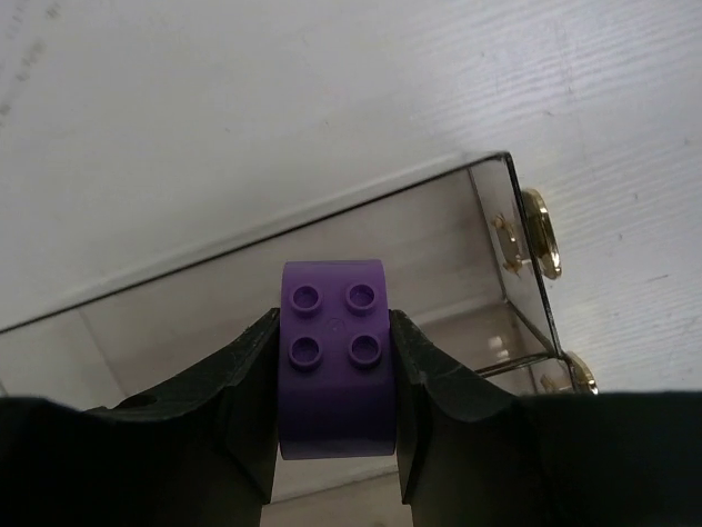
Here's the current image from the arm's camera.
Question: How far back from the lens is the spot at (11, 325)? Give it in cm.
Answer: Roughly 24.5 cm from the viewpoint.

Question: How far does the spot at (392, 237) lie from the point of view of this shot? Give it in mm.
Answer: That's 217 mm.

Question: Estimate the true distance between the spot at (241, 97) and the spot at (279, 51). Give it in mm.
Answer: Approximately 27 mm.

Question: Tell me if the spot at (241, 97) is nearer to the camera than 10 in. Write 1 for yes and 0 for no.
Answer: 1

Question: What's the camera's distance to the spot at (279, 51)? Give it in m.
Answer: Around 0.201 m.

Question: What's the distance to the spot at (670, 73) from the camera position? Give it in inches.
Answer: 7.5 in or so.

